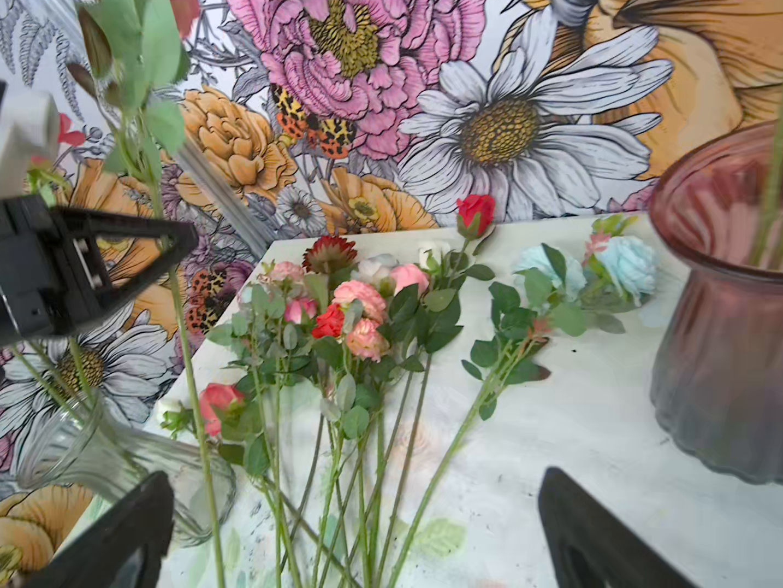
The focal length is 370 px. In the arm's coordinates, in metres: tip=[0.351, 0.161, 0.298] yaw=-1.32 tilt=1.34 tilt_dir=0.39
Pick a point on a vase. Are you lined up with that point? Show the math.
Vase: pixel (761, 363)
Going straight down, the gripper lands: below the picture
Gap right in the picture ≈ 0.156 m
Gap up in the picture ≈ 0.082 m
Picture right, in the arm's axes = (cos(yaw), sin(yaw)) = (cos(-1.32), sin(-1.32)) = (0.248, -0.969)
Picture up, in the arm's axes = (-sin(yaw), cos(yaw)) = (0.969, 0.248)
Move = gap right × picture right + gap up × picture up = 0.156 × (0.248, -0.969) + 0.082 × (0.969, 0.248) = (0.118, -0.131) m
New position = tip + move = (0.351, 0.161) + (0.118, -0.131) = (0.469, 0.030) m
Distance to move = √(0.118² + (-0.131)²) = 0.176 m
Lined up (within 0.02 m)? 0.176 ≥ 0.02, so no
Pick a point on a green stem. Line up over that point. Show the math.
Green stem: pixel (404, 472)
Going straight down, the gripper lands: below the picture
Gap right in the picture ≈ -0.107 m
Gap up in the picture ≈ 0.123 m
Picture right, in the arm's axes = (cos(yaw), sin(yaw)) = (cos(-1.32), sin(-1.32)) = (0.248, -0.969)
Picture up, in the arm's axes = (-sin(yaw), cos(yaw)) = (0.969, 0.248)
Move = gap right × picture right + gap up × picture up = -0.107 × (0.248, -0.969) + 0.123 × (0.969, 0.248) = (0.093, 0.134) m
New position = tip + move = (0.351, 0.161) + (0.093, 0.134) = (0.444, 0.295) m
Distance to move = √(0.093² + 0.134²) = 0.163 m
Lined up before the move (within 0.02 m)? 0.163 ≥ 0.02, so no
